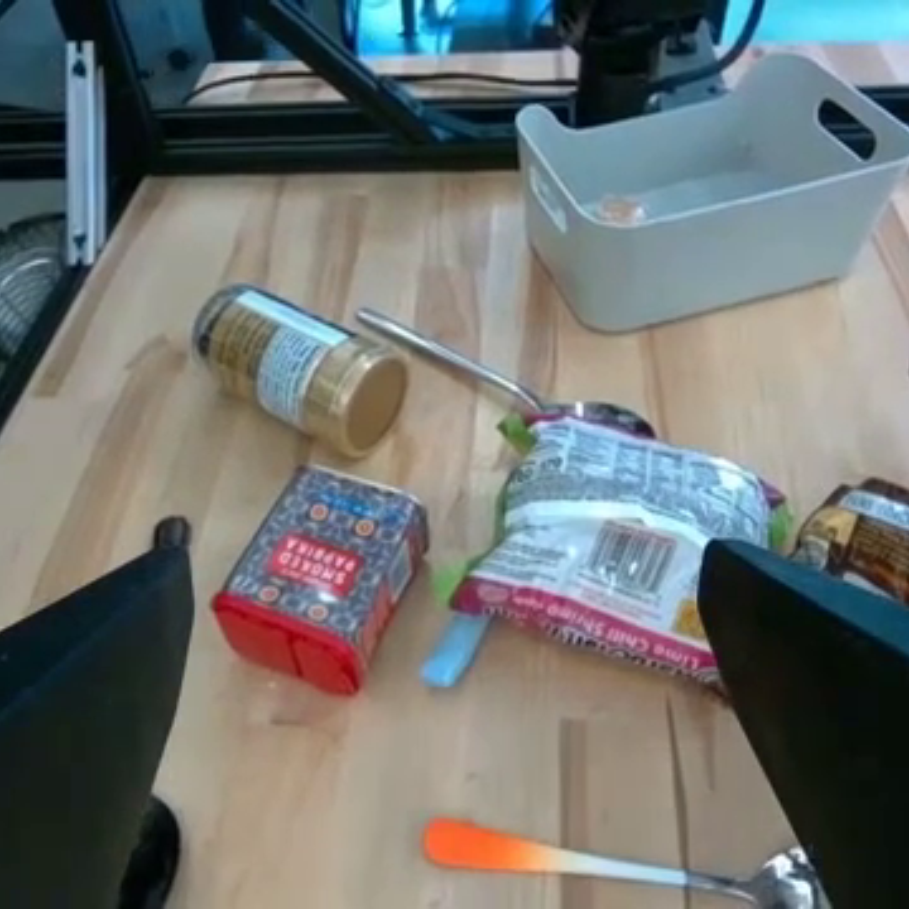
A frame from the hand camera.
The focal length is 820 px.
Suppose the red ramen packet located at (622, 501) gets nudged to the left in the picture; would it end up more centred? yes
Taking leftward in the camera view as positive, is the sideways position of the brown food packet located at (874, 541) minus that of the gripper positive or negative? negative
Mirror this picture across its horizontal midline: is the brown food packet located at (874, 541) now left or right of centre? right
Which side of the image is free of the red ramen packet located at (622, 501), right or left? left
